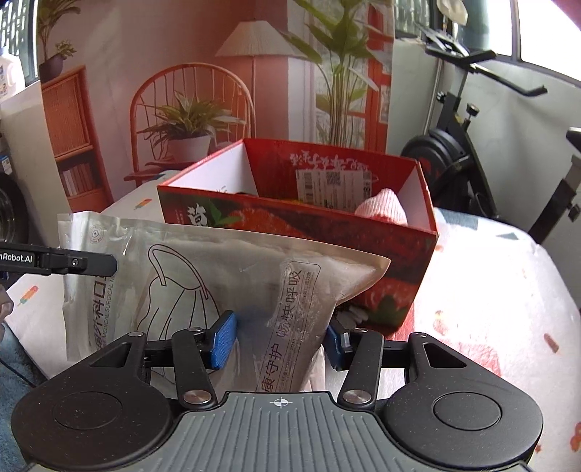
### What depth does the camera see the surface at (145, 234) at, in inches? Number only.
6.9

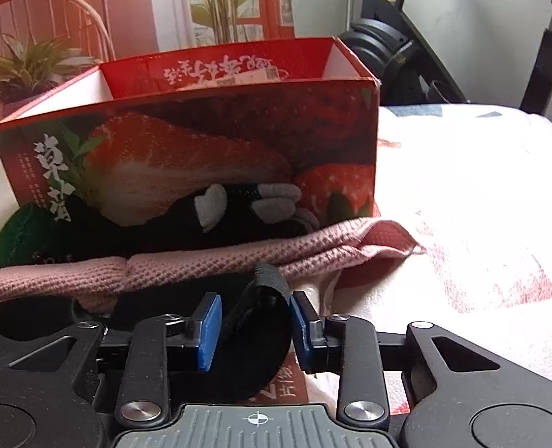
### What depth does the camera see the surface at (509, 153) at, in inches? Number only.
16.0

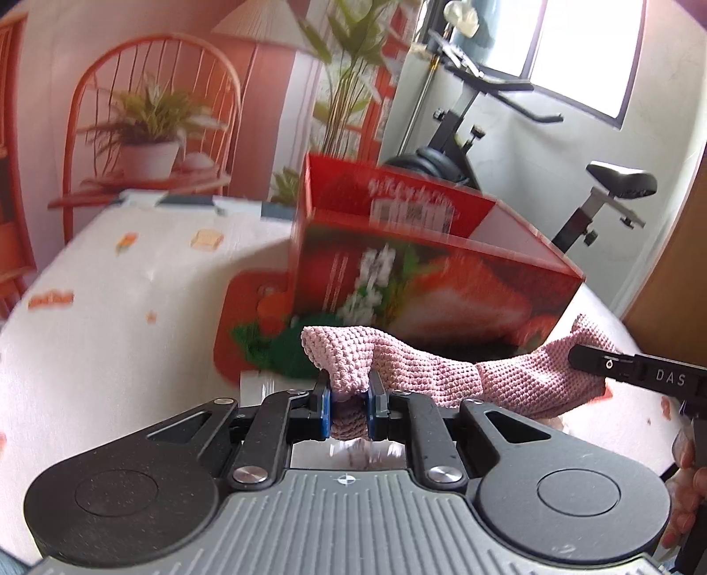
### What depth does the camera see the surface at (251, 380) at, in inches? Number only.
10.1

